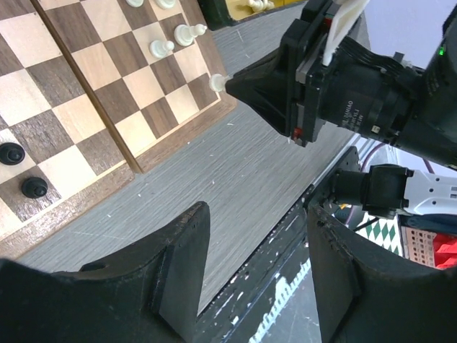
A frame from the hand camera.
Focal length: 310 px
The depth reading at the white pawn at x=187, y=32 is 30.1 centimetres.
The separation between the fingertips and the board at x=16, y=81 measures 19.7 centimetres.
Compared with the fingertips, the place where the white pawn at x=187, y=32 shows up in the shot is higher.
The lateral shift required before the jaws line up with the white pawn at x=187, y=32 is 7.0 centimetres left.
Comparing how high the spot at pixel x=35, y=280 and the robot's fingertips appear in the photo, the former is lower.
